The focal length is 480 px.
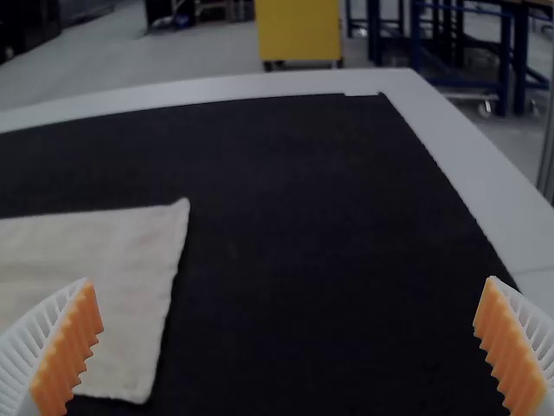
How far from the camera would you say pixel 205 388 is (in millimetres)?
314

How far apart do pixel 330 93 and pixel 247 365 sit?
0.677m

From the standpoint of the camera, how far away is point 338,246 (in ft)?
1.504

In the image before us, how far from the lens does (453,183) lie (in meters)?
0.559

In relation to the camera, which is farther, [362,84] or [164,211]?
[362,84]

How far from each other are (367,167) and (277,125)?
206mm

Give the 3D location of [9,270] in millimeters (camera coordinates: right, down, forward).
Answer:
(-291, 56, 424)

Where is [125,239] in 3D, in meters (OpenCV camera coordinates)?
(-0.165, 0.022, 0.474)

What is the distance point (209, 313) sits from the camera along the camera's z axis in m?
0.386

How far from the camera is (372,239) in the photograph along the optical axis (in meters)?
0.466

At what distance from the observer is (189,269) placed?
1.441 feet

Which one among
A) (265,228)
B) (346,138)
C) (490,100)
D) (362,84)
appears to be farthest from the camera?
(490,100)

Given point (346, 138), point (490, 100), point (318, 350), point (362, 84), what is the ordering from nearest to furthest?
point (318, 350) < point (346, 138) < point (362, 84) < point (490, 100)

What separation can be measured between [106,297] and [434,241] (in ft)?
1.043

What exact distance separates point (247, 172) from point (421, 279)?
29.3 cm

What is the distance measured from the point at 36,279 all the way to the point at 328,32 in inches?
114.91

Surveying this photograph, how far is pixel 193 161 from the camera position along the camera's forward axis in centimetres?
65.3

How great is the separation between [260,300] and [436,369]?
16.0 centimetres

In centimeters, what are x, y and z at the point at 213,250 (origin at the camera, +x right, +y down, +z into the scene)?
(-6.9, 3.2, 46.4)

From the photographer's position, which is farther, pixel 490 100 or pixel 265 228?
pixel 490 100

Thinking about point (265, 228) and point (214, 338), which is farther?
point (265, 228)

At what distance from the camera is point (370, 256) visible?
1.443ft

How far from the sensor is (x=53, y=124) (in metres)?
0.872
